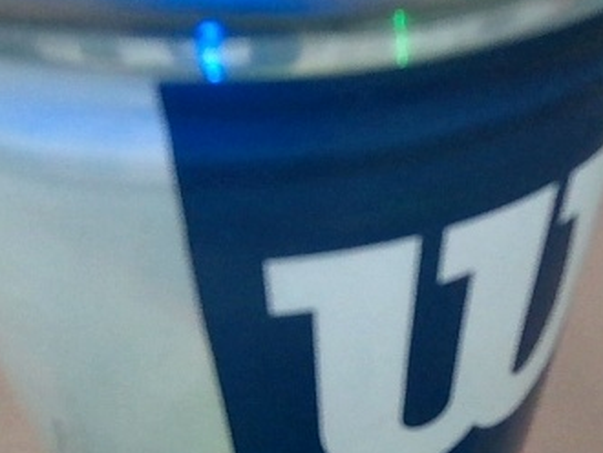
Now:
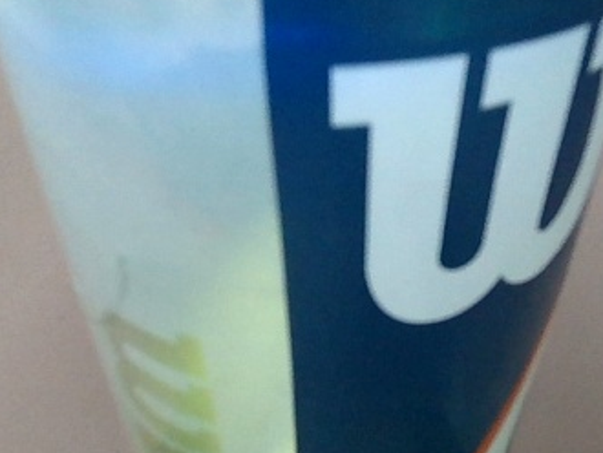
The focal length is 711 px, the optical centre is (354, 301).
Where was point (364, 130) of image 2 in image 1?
[308, 316]
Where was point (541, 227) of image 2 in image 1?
[514, 371]
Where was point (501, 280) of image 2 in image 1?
[474, 427]
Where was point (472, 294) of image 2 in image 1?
[441, 445]
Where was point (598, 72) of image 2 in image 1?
[569, 222]
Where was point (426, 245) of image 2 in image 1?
[386, 411]
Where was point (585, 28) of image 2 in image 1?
[552, 188]
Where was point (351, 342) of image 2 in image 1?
out of view
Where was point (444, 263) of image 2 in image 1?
[408, 423]
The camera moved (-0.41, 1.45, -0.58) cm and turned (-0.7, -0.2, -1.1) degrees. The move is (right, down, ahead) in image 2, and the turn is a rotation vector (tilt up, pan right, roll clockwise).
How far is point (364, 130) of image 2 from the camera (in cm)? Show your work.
Same point in image 1: (308, 316)
Lens distortion: small
Without the rotation = (308, 316) rotated by (0.7, 0.2, 1.1) degrees = (310, 306)
Disparity in y = 306 − 130 = 176 px
Pixels from centre = 306 − 301 = 5 px
Depth = (focal length × move down − pixels from centre × move ahead) / disparity = (711 × 1.45 − 5 × (-0.58)) / 176 = (1030.95 − (-2.9)) / 176 = 1033.85 / 176 = 5.9 cm
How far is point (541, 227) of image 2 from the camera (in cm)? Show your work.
Same point in image 1: (514, 371)
Lens distortion: small
Without the rotation = (514, 371) rotated by (0.7, 0.2, 1.1) degrees = (515, 365)
Disparity in y = 365 − 227 = 138 px
Pixels from centre = 365 − 301 = 64 px
Depth = (focal length × move down − pixels from centre × move ahead) / disparity = (711 × 1.45 − 64 × (-0.58)) / 138 = (1030.95 − (-37.12)) / 138 = 1068.07 / 138 = 7.7 cm
